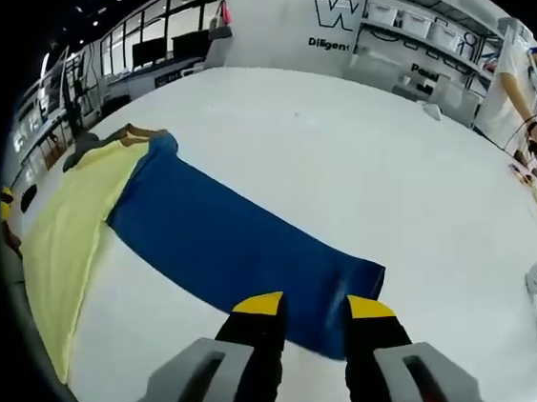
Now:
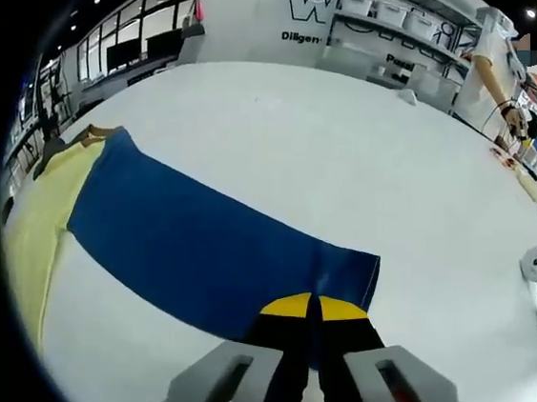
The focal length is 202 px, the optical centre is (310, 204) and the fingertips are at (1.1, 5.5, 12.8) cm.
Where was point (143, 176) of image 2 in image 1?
[184, 183]
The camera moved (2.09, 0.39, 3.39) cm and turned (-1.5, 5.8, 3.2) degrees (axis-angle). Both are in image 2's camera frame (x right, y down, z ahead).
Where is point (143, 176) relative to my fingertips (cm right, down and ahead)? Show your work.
In image 1: (184, 183)
Lens distortion: too large to triangulate
Estimated depth ≈ 15.3 cm
Right of the camera ≈ -17.1 cm
Down from the camera ≈ -2.9 cm
Offset = (right, down, depth) - fingertips = (-17.1, -2.9, 15.3) - (1.1, 5.5, 12.8) = (-18.2, -8.4, 2.5) cm
Between the fingers? no
